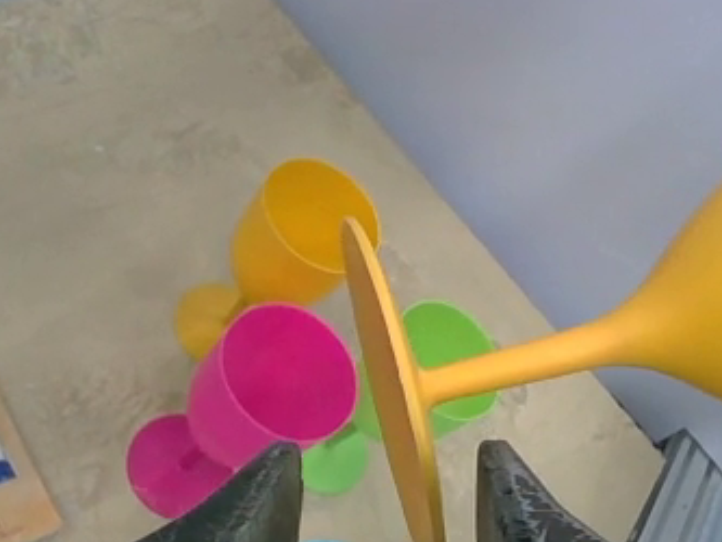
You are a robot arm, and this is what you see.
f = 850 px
If I'm looking through this camera, how far away is the surface at 261,248? (in centimetres) Leave out the unit.
52.8
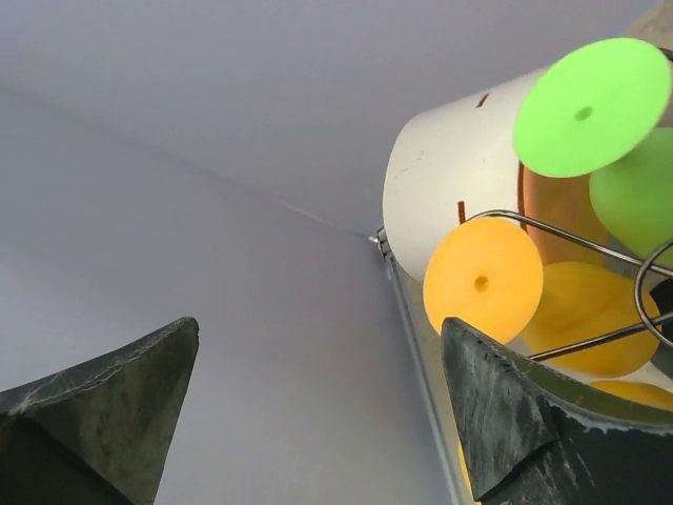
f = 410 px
If I'm looking through this camera, how far away is the surface at 84,311? (in centimetres) Leave out the unit.
41.9
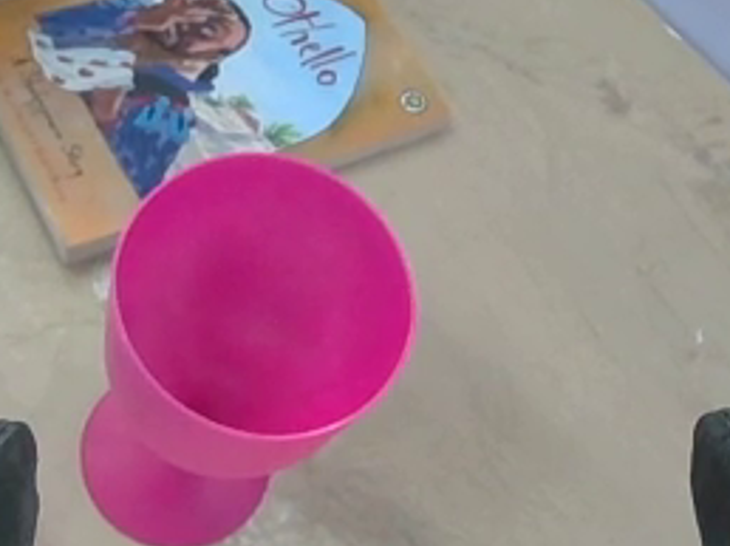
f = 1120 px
If I'm looking through this camera, how far away is the surface at 683,304? (in centimetres) Leave out the unit.
54.6
